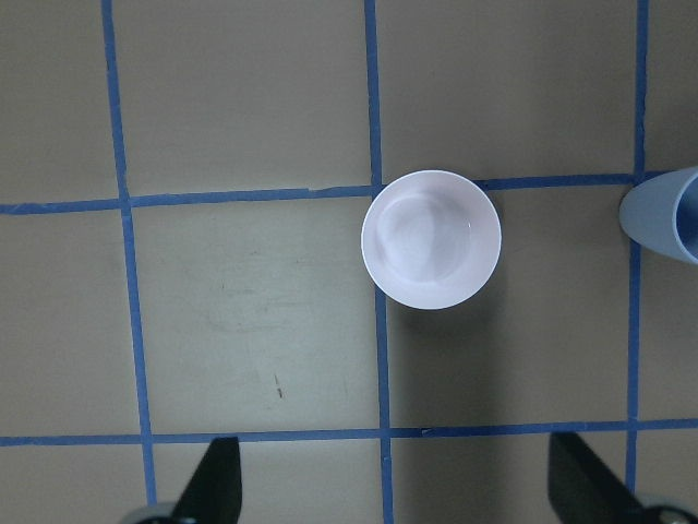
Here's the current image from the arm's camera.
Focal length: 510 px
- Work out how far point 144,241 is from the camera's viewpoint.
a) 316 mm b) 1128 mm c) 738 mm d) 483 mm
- d)
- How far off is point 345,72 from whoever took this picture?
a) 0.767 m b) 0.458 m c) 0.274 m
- b)
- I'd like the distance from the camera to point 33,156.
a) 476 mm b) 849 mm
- a)
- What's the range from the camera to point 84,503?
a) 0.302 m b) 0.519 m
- b)
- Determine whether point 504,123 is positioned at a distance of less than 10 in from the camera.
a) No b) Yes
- a)
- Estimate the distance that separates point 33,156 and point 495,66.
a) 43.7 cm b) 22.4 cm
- a)
